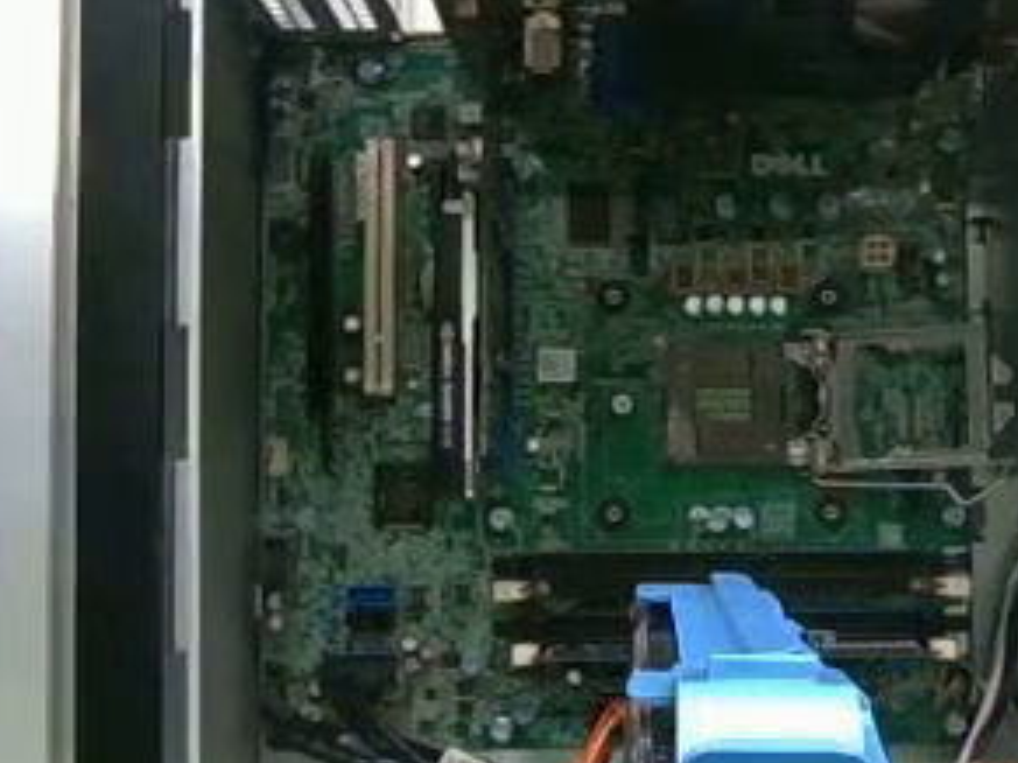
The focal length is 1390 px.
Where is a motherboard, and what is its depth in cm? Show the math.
Location: (592, 348)
Opposite edges: (625, 675), (633, 108)
Apparent size = √((633 − 625)² + (675 − 108)²) = 567 px
True size ≈ 19.4 cm
Depth = focal length × true size ÷ apparent size = 1390 × 19.4 ÷ 567 = 47.6 cm
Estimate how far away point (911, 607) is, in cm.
47.4
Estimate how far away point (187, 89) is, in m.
0.33
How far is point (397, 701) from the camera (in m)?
0.47
